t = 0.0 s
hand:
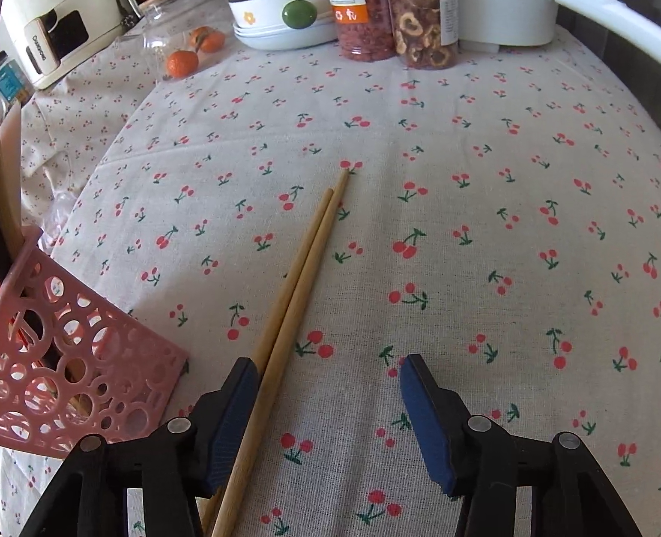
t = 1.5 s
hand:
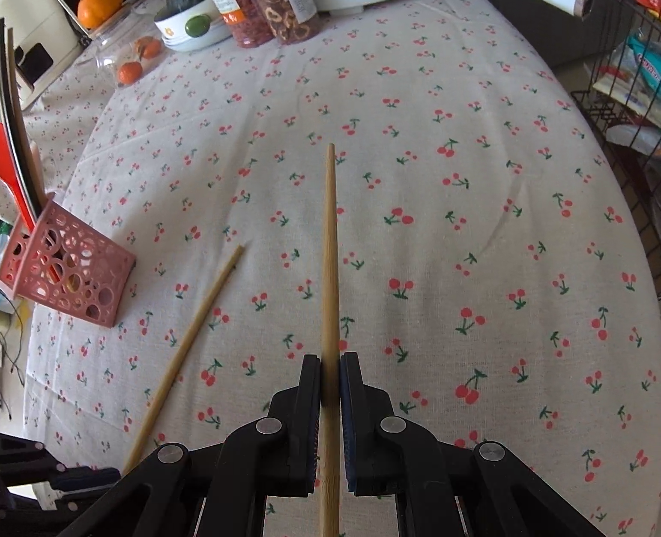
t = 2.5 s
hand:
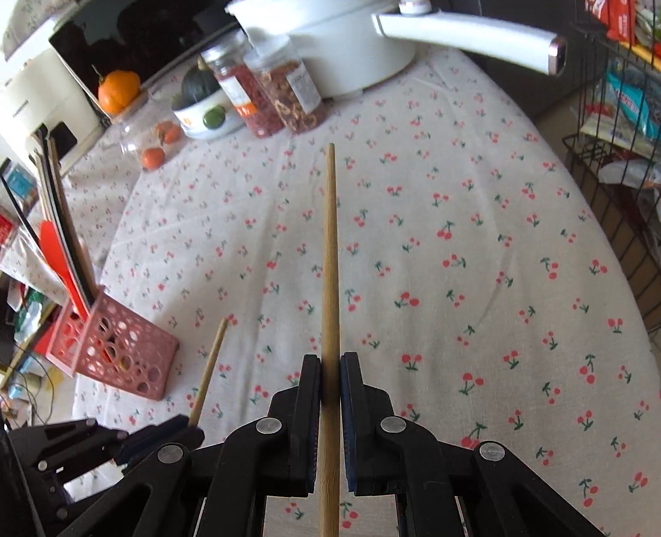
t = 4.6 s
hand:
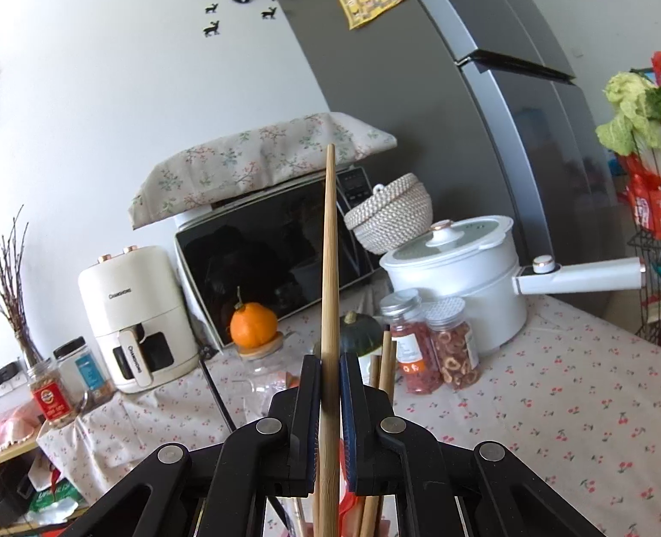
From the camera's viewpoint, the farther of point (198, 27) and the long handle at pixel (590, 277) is point (198, 27).
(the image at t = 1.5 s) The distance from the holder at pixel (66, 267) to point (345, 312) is 196 millimetres.
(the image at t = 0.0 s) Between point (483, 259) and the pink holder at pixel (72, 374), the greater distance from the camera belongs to point (483, 259).
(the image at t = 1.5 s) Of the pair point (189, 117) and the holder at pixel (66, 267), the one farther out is point (189, 117).
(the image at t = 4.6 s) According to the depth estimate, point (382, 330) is 505 millimetres from the camera.
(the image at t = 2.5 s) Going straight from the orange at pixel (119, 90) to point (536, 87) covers 862 millimetres.
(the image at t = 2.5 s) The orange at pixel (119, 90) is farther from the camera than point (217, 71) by 49 millimetres.
